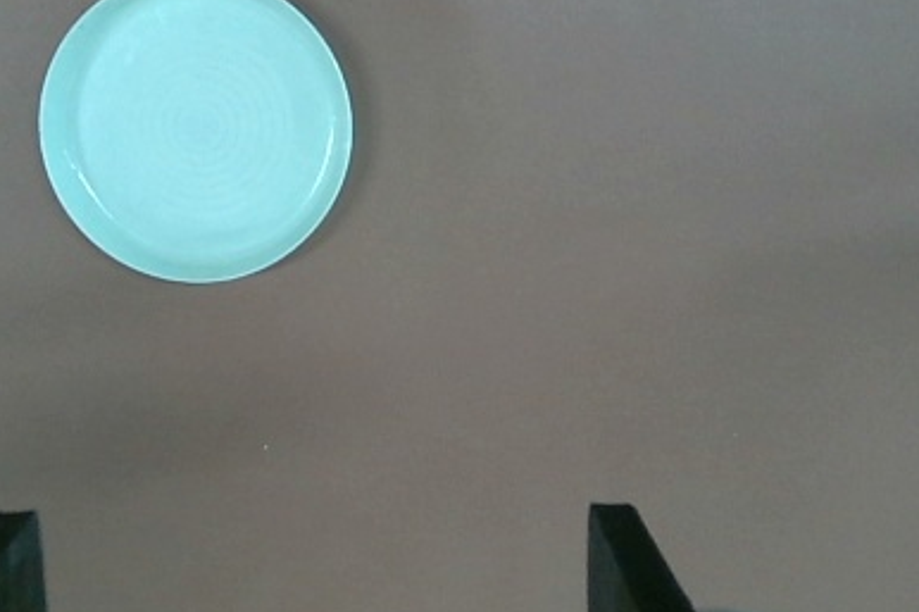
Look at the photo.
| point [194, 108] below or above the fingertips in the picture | above |
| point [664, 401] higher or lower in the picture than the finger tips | higher |
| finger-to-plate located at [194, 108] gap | 16.5 in |
